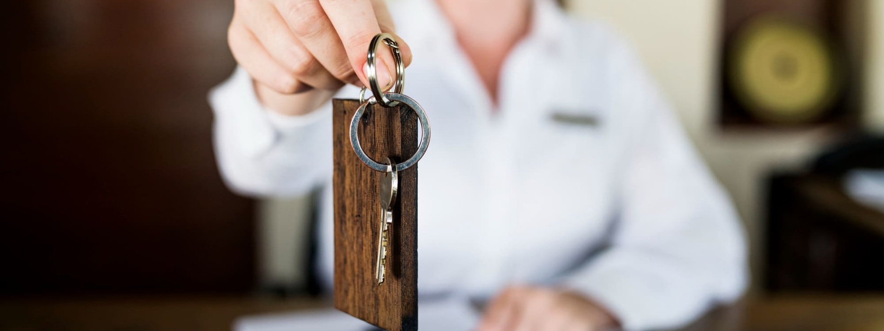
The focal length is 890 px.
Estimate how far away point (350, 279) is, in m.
0.399
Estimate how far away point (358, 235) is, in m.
0.391
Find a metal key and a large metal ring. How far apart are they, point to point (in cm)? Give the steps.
Metal key: at (385, 215), depth ≈ 37.0 cm
Large metal ring: at (419, 148), depth ≈ 36.7 cm
Gap across the image ≈ 3.1 cm
Depth gap = 37.0 − 36.7 = 0.3 cm
Total distance = √(gap across the image² + depth gap²) = √(3.1² + 0.3²) = 3.1 cm
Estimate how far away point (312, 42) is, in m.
0.409
